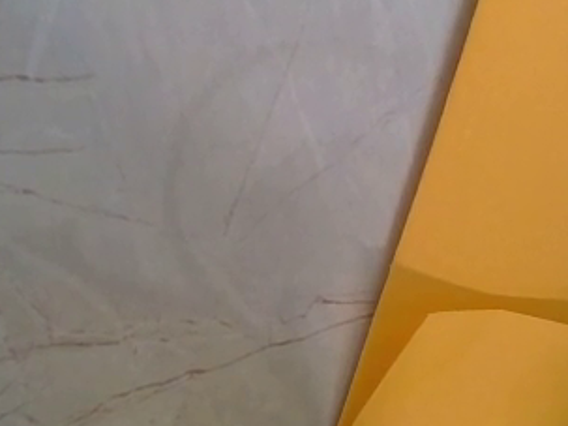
**Question:** How far off is point (55, 372) from whoever took this picture?
A) 3.6 centimeters
B) 1.8 centimeters
C) 7.4 centimeters
**Answer:** C)

**Question:** What's the distance to point (537, 115) from the camera position?
A) 10.1 centimeters
B) 6.2 centimeters
**Answer:** A)

**Question:** Point (542, 327) or point (149, 346), which one's closer?
A) point (149, 346)
B) point (542, 327)
**Answer:** A)

